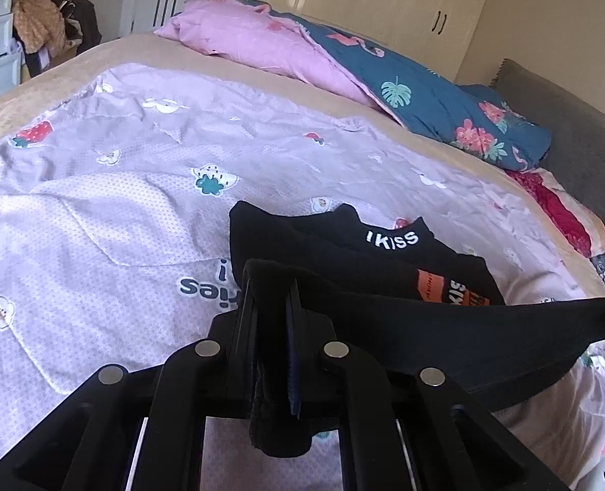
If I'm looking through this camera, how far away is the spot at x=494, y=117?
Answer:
109.7 cm
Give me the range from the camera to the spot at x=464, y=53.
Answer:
229.5 cm
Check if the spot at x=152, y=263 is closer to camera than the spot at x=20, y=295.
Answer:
No
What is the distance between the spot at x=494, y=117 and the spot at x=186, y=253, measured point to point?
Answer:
138.1 cm
